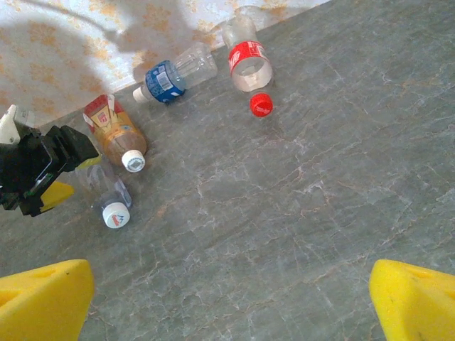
If the image were wrongly displayed as its mirror image, which way would one look from the red cap at (x=261, y=104) to find the blue-labelled bottle at (x=168, y=79), left or right?
right

A person faces the camera. To push the red cap at (x=261, y=104) toward the white cap at (x=116, y=214), which way should they slide it, their right or left?
right

Which of the white cap at (x=116, y=214) or the blue-labelled bottle at (x=168, y=79) sits with a smaller gap to the image's lower border?
the white cap

